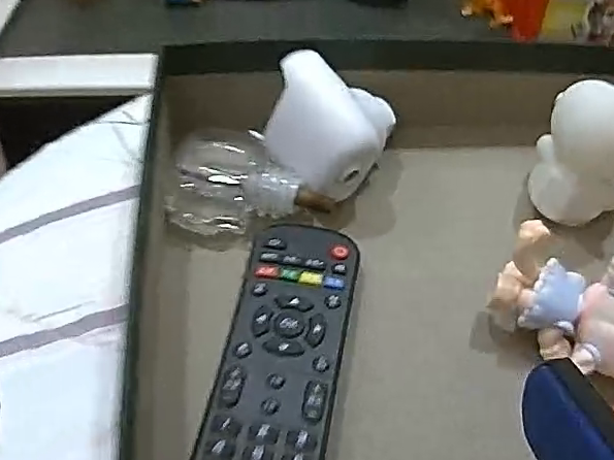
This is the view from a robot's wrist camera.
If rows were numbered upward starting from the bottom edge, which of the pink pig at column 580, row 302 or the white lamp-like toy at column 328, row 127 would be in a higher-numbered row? the white lamp-like toy
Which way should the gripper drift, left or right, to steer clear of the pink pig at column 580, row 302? left
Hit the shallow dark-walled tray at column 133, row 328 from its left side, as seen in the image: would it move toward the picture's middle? yes
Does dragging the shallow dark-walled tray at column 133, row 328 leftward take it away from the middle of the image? yes
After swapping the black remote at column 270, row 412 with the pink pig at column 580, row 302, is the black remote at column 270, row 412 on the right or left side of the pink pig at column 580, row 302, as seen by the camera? right
